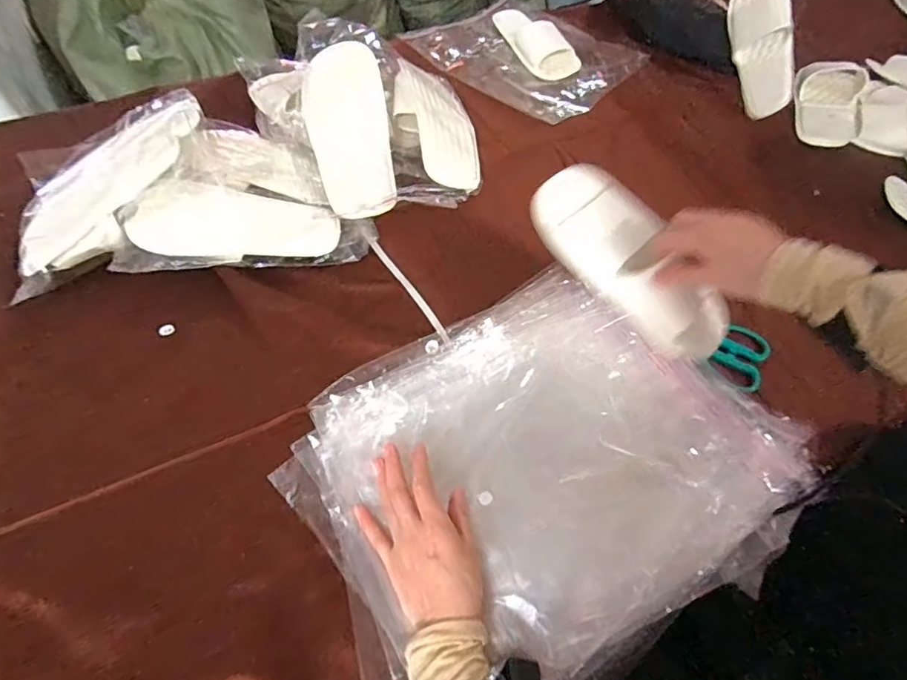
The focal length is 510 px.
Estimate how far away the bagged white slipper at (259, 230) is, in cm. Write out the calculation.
Opposite edges: (121, 230), (371, 221)
True span across the line of sight: about 31.3 cm
Span in pixels = sqrt((371 - 121)^2 + (230 - 221)^2) = 250 px
Distance from the camera = focal length * true span / span in pixels = 510 * 31.3 / 250 = 63.9 cm
